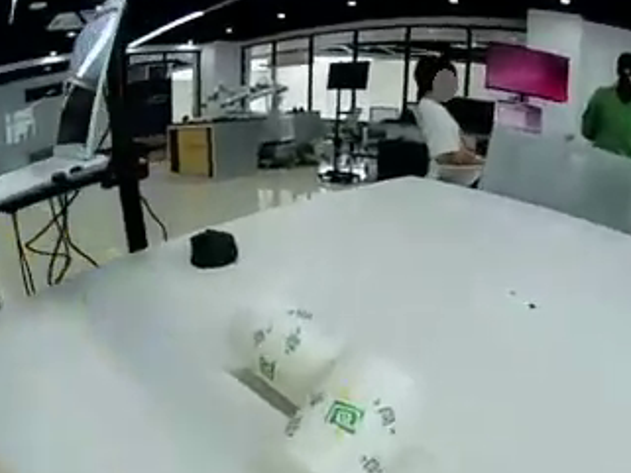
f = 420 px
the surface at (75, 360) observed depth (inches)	13
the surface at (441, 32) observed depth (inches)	199
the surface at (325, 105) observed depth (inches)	218
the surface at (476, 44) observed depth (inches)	192
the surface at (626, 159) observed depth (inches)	31
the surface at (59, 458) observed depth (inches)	8
